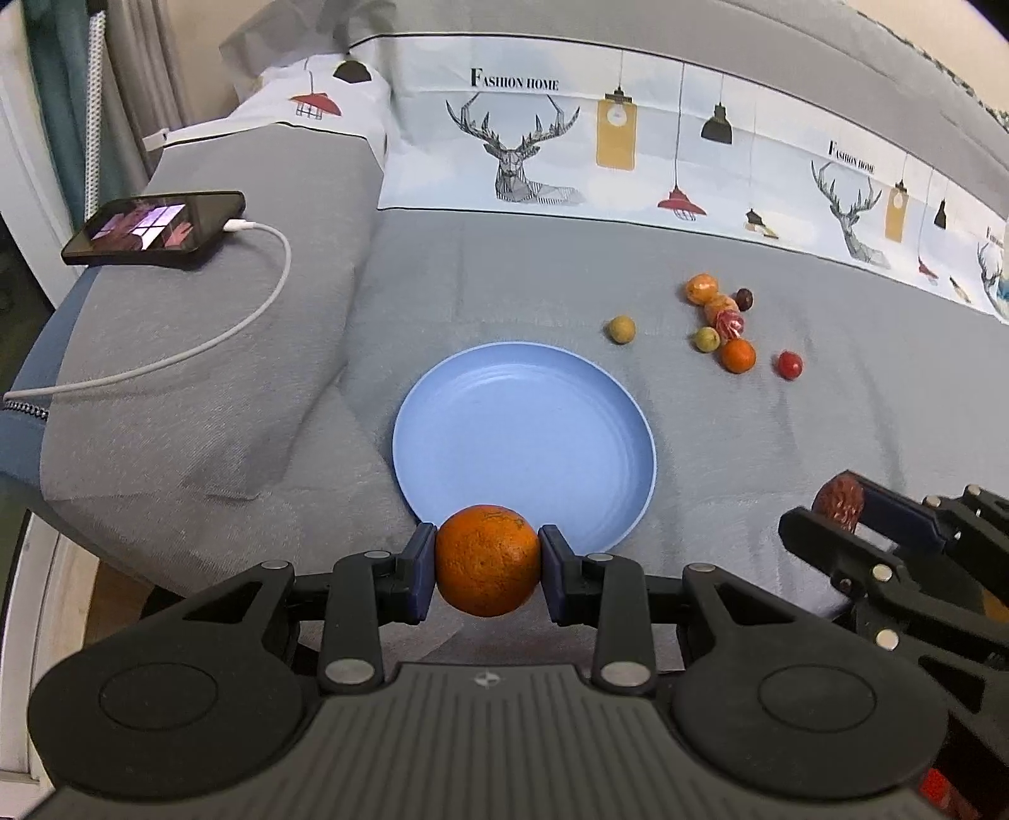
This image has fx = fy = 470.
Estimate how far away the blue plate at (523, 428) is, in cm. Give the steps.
Physical size ≈ 20.1 cm
Edge pixels: (397, 416), (656, 468)
Size in the image = √((656 - 397)² + (468 - 416)²) = 264 px
Depth = focal length · physical size / size in the image = 470 · 20.1 / 264 = 35.8 cm
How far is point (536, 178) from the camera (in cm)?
60.0
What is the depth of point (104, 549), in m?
0.178
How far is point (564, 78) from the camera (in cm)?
53.3
